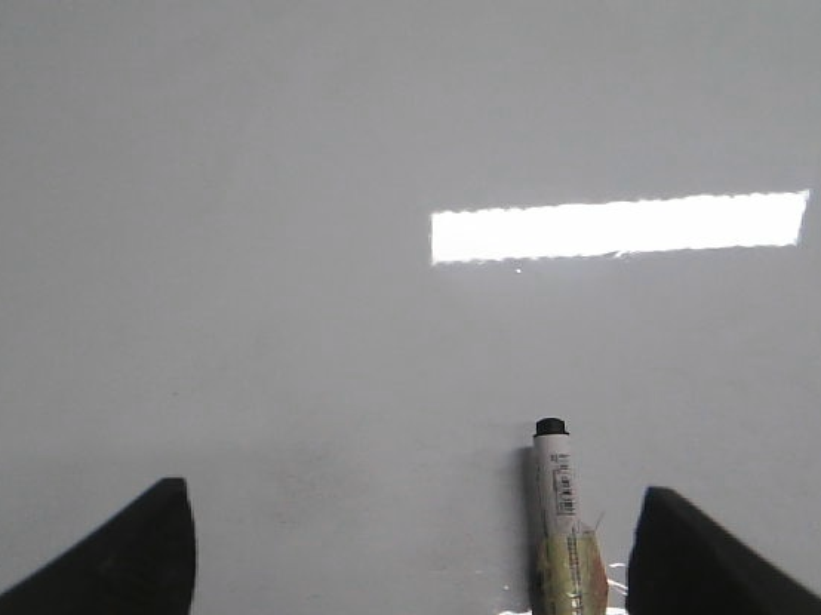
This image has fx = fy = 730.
Along the approach axis, how far is the marker ahead of the jaws? Report lengths in inches. Answer: 6
Is my end effector aligned on the marker inside 2 inches? (yes/no) Answer: no
